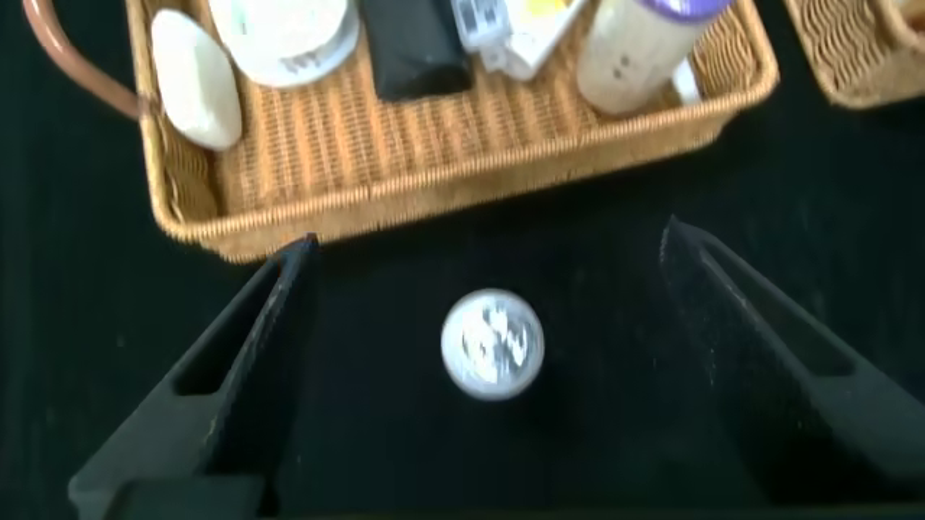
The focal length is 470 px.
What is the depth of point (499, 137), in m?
0.35
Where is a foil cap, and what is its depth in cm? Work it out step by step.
Position in the image: (493, 343)
Edges: (492, 289), (492, 400)
Size in the image = 400 - 289 = 111 px
Real size ≈ 4.5 cm
Depth = focal length × real size / size in the image = 470 × 4.5 / 111 = 19.1 cm
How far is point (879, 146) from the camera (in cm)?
34.9
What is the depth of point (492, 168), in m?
0.29
